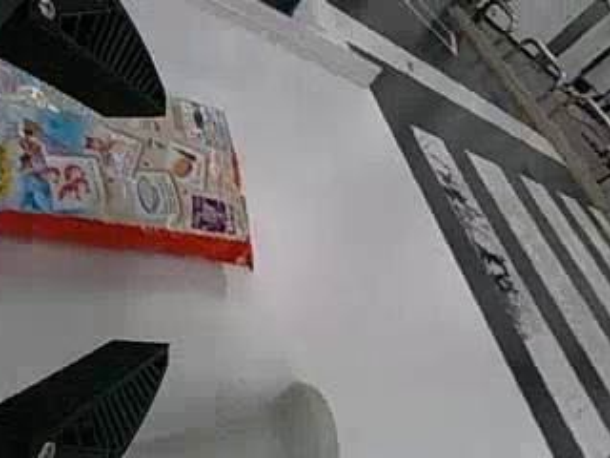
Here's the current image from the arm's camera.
What distance separates the snack bag near x=140, y=180 from the camera, in metres? Tell me briefly. About 0.29 m.
Check which of pixel x=218, y=132 and pixel x=515, y=128 is farther from the camera. Tell me briefly. Pixel x=515, y=128, I'd say.
Okay, pixel x=12, y=250 versus pixel x=441, y=81: which one's closer to the camera? Tell me briefly. Pixel x=12, y=250, by the look of it.
